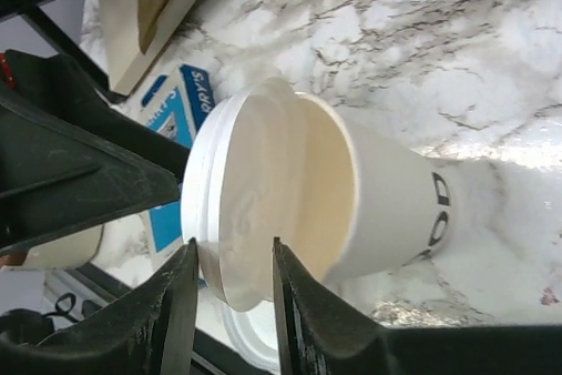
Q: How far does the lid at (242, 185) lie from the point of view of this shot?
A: It's roughly 15.7 cm from the lens.
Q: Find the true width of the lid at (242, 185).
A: Somewhere near 4.7 cm.
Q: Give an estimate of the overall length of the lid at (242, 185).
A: It's 8.1 cm long.
